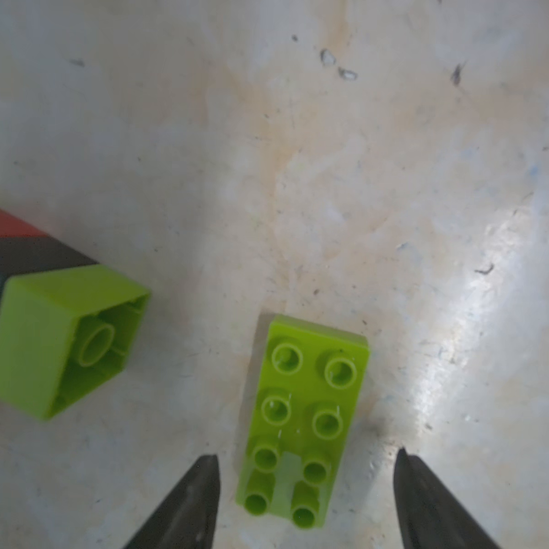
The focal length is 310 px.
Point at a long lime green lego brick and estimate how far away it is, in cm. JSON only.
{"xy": [314, 361], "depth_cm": 9.1}
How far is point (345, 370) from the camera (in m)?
0.09
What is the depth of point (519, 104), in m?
0.08
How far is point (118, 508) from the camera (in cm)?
11.7
